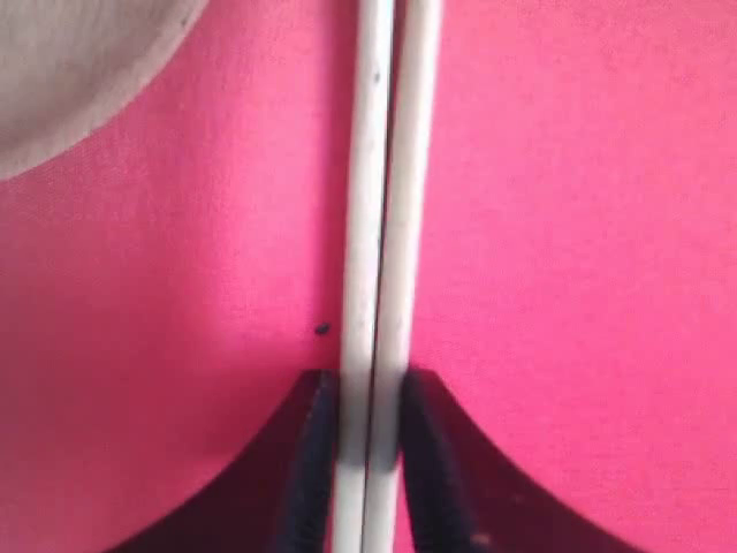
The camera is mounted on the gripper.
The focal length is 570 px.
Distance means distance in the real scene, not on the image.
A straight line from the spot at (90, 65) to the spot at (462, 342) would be 86mm long.
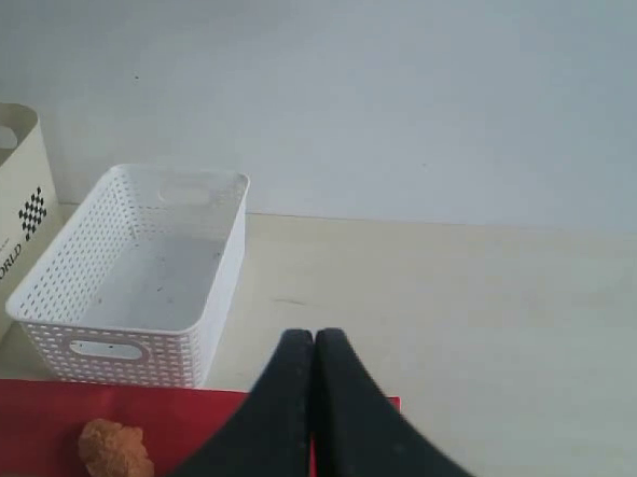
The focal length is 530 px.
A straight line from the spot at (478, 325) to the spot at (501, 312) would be 32mm long.
